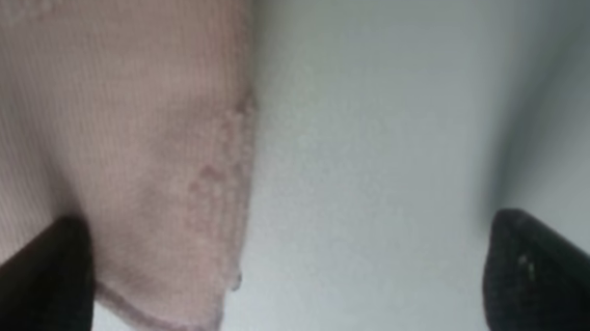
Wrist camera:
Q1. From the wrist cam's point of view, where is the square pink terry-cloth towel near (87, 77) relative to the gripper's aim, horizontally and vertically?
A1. The gripper is lined up with the square pink terry-cloth towel once it moves 1.2 inches left and 1.5 inches up.

